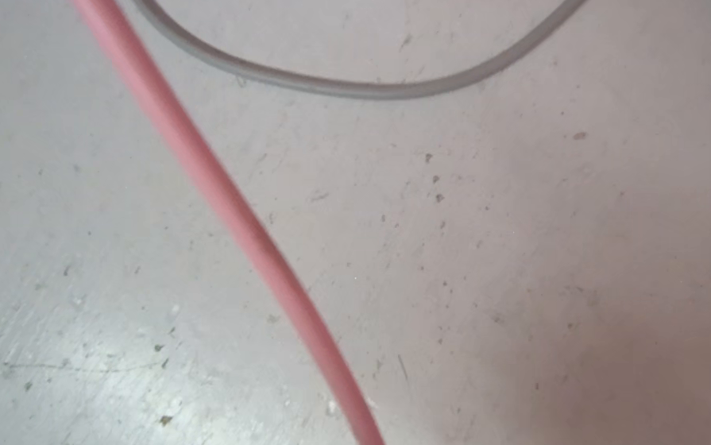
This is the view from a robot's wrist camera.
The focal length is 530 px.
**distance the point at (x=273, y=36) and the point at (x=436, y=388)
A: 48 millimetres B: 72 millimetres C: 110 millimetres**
C

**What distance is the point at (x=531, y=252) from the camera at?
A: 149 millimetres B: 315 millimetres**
A

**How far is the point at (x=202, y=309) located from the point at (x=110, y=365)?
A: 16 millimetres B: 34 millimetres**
B

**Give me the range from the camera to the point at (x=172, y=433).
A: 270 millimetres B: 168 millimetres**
B

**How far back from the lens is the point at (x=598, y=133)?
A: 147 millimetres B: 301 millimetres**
A

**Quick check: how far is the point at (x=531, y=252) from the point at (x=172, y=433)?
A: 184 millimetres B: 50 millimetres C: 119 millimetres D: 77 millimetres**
C

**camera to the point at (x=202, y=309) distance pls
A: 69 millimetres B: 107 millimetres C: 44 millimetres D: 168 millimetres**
D

